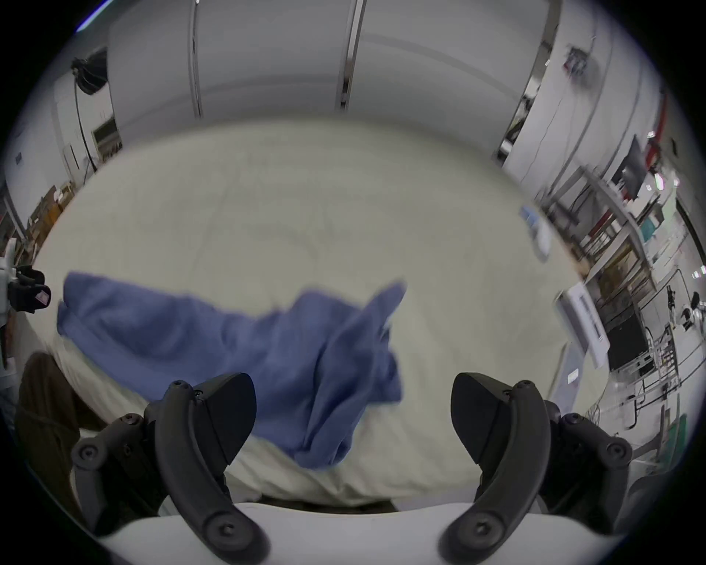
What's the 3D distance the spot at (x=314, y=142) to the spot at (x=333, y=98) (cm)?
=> 95.9 centimeters.
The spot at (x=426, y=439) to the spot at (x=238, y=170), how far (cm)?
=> 51.2 centimeters.
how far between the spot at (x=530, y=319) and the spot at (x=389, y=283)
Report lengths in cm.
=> 25.2 centimeters.
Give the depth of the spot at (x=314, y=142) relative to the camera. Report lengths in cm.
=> 42.9 centimeters.
